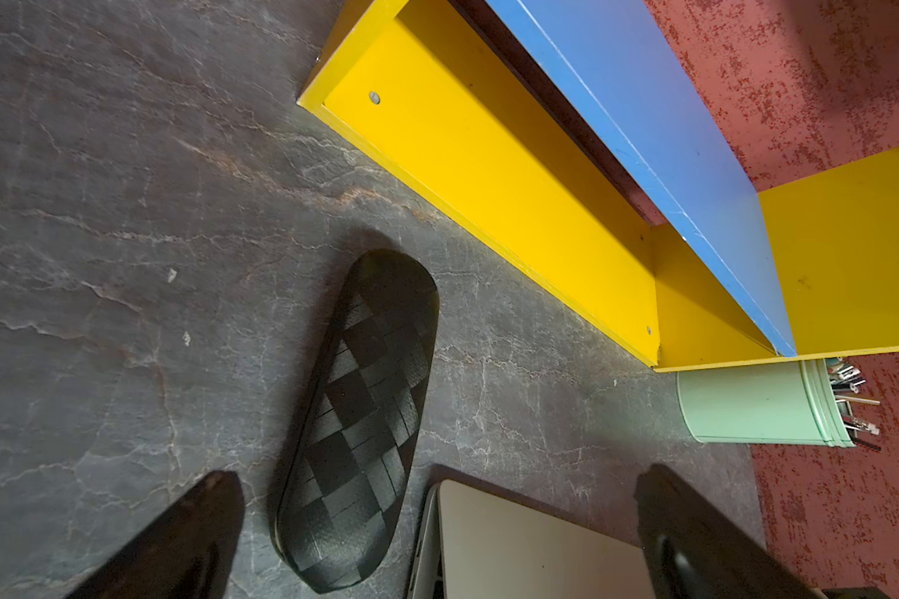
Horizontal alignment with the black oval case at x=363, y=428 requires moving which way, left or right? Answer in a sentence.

The black oval case at x=363, y=428 lies to the gripper's left.

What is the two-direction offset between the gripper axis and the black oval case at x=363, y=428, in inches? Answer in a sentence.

To center the black oval case at x=363, y=428 on the tool axis, the gripper moves 1.4 in left and 2.9 in down.

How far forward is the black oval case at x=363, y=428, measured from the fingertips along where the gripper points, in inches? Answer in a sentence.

Along the tool axis, the black oval case at x=363, y=428 sits beyond the tool tip by 3.2 in.

